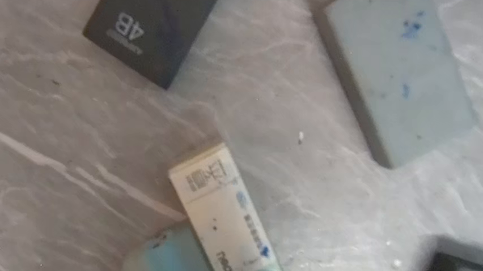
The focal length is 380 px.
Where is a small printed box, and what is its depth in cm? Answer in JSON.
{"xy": [208, 181], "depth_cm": 9.9}
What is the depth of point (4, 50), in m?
0.105
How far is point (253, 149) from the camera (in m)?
0.110
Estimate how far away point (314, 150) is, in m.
0.110
